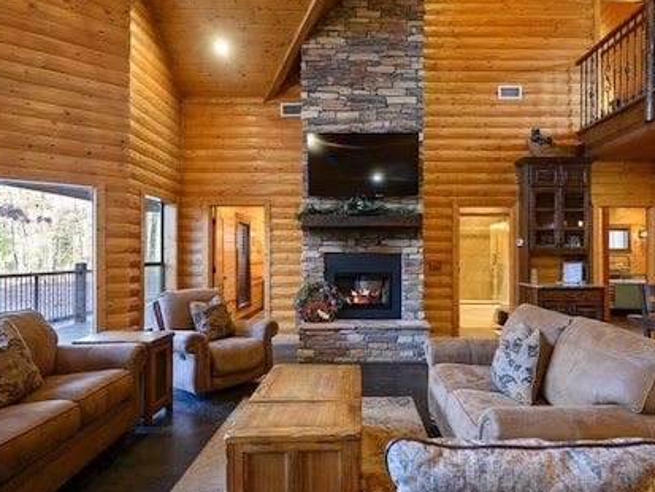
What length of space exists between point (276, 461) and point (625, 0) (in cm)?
784

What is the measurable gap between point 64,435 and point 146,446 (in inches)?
30.7

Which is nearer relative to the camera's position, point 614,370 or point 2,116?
point 614,370

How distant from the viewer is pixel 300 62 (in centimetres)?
636

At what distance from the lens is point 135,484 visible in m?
2.61

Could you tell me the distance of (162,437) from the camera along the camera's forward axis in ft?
10.7

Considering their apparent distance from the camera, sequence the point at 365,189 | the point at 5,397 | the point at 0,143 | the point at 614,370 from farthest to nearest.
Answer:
the point at 365,189, the point at 0,143, the point at 5,397, the point at 614,370

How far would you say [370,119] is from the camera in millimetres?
5772

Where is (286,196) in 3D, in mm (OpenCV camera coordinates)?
(-595, -753, 6900)

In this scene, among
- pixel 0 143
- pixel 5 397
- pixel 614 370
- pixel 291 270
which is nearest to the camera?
pixel 614 370

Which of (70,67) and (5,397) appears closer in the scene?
(5,397)

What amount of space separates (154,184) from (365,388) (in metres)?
3.85

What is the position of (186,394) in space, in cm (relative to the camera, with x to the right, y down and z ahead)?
(-128, 137, 420)

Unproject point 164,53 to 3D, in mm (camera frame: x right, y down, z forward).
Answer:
(-2174, -2598, 6306)

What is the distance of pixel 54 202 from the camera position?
532 centimetres

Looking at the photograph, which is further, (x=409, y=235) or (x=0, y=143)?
(x=409, y=235)

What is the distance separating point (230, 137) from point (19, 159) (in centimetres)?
286

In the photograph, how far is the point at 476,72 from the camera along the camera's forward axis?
636cm

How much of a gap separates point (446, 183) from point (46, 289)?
560cm

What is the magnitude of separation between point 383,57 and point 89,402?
502 centimetres

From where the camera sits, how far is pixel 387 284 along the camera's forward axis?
5798 mm

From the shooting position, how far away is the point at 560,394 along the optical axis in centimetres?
222

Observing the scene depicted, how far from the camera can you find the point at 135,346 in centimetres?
329
